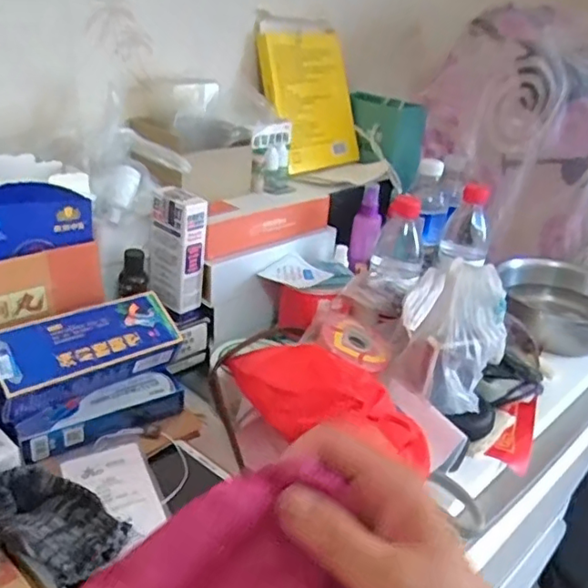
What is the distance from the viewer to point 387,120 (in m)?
0.818

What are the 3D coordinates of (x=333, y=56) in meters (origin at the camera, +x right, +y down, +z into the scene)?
(0.057, -0.339, 0.849)

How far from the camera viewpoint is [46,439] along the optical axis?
0.466 meters

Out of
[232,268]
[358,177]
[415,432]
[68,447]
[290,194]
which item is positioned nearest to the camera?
[415,432]

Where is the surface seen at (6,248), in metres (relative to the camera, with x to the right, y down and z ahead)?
(-0.239, -0.038, 0.495)

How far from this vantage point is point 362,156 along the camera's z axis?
881 mm

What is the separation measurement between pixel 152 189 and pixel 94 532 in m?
0.346

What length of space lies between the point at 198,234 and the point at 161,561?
1.348ft

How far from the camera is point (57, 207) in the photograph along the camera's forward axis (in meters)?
0.508

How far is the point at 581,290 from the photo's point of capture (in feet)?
2.950

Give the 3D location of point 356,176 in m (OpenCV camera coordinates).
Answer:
(0.086, -0.163, 0.819)

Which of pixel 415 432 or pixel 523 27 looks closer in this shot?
pixel 415 432

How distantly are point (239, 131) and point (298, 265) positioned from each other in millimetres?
167

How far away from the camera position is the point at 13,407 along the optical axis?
45.8cm

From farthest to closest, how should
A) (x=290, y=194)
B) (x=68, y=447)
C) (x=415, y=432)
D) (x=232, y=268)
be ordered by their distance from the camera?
1. (x=290, y=194)
2. (x=232, y=268)
3. (x=68, y=447)
4. (x=415, y=432)

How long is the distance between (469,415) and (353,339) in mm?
143

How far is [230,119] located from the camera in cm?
69.0

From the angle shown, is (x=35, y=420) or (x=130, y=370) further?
(x=130, y=370)

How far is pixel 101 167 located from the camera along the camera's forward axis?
595 mm

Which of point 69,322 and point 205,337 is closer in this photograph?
point 69,322

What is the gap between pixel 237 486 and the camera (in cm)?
24.4

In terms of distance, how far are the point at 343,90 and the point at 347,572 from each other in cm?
73.5

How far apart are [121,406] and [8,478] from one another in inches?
4.08
